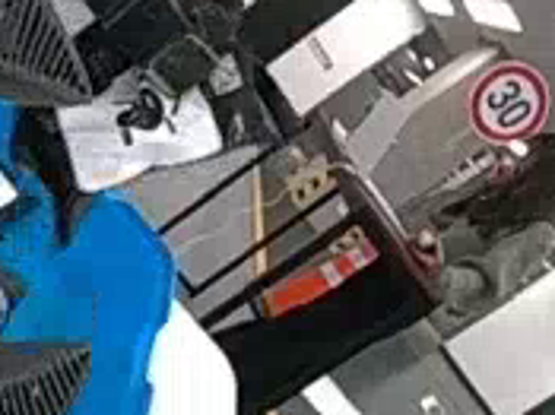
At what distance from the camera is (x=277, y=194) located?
470.4 cm

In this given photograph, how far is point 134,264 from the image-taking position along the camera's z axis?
0.624m

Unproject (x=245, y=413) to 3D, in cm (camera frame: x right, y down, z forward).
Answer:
(-9.2, 60.9, 202.8)

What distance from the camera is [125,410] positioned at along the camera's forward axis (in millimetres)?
428

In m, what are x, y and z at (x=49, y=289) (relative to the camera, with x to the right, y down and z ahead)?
(-0.186, 0.068, 0.572)

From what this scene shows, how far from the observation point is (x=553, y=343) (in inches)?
266.18

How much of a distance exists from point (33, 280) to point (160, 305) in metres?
0.102

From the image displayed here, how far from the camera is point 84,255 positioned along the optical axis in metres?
0.616

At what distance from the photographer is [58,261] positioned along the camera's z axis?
60.7 cm

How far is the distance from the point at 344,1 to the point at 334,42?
0.379 m

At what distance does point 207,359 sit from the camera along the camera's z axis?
2.556ft

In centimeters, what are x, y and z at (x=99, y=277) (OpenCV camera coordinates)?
(-15.6, 6.2, 61.6)

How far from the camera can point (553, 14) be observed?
444.1cm

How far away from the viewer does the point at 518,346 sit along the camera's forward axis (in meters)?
6.779

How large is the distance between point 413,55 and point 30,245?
6210mm
